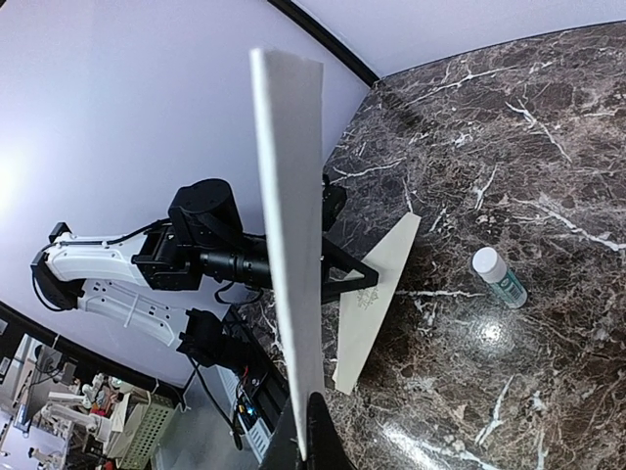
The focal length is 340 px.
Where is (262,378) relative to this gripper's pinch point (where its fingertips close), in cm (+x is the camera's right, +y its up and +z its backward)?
(-7.2, -19.5, -45.0)

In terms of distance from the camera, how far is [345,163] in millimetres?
728

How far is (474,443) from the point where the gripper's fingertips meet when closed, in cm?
25.6

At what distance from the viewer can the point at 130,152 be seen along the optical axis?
25.88 inches

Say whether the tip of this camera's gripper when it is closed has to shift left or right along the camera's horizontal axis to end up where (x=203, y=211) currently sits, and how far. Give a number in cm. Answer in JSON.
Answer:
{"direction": "left", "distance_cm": 9.9}

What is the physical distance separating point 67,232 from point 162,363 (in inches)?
17.95

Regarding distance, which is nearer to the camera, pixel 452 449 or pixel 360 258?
pixel 452 449

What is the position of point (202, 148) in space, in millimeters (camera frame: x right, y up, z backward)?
(-231, 199, -727)

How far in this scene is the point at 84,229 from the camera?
63.6 cm

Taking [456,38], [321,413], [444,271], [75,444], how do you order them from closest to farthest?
[321,413], [444,271], [456,38], [75,444]

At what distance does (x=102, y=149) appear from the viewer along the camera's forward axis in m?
0.628

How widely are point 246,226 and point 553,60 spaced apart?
71.8 cm

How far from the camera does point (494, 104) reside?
0.434 m

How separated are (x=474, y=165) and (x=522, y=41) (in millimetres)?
284

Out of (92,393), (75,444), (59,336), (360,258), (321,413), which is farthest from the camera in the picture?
(75,444)

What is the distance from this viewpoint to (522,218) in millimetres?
320

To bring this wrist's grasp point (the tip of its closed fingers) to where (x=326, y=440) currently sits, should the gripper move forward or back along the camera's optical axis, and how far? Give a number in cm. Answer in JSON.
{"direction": "back", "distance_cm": 2.6}

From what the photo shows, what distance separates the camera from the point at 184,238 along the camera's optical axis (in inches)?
14.28

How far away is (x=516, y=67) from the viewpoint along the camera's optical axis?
16.69 inches

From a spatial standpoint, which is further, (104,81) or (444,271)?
(104,81)

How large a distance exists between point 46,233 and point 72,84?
0.336 m

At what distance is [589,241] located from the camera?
9.56 inches

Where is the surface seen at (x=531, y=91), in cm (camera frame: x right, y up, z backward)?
(33.1, 20.9, -37.9)

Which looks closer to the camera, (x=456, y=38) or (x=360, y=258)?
(x=360, y=258)

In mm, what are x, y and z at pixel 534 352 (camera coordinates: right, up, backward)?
(210, -107, -243)

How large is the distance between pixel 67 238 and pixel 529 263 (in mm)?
613

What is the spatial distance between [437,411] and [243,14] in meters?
0.892
